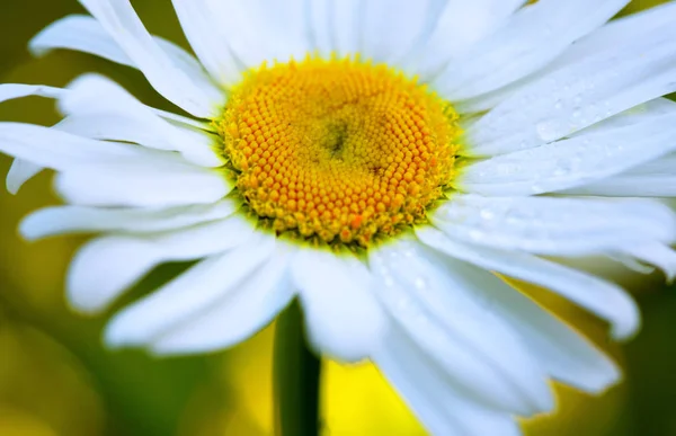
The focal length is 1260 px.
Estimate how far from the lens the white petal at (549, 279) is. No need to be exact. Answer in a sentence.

The range from the camera to the white petal at (549, 279) is 4 in.

